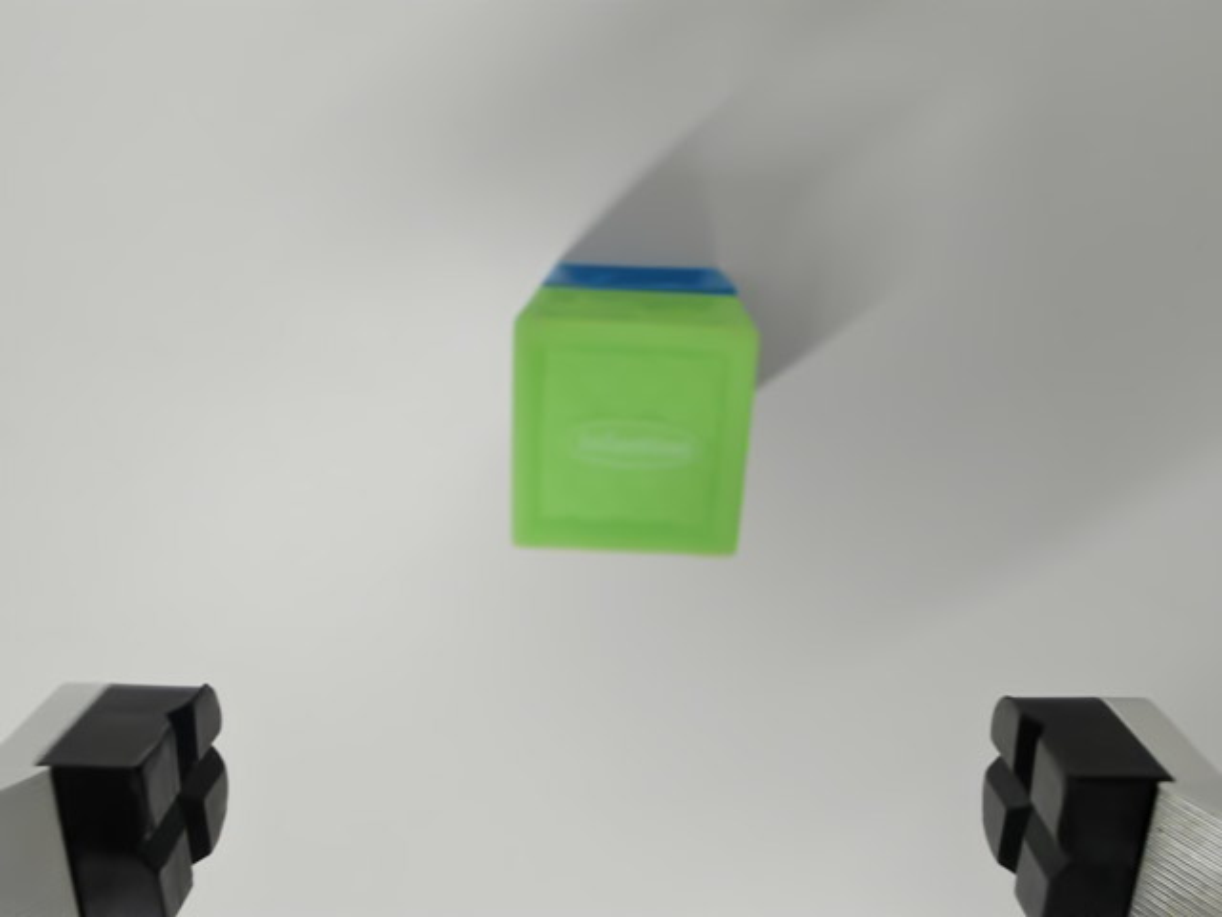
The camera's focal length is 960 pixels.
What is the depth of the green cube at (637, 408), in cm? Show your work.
Actual size ≈ 5.3 cm
Opposite edges: (514, 403), (749, 413)
Apparent size = sqrt((749 - 514)^2 + (413 - 403)^2) = 235 px
Distance from the camera = focal length * actual size / apparent size = 960 * 5.3 / 235 = 21.7 cm
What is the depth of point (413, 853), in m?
0.382
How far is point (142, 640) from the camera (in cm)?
35.5
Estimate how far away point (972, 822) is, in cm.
37.5
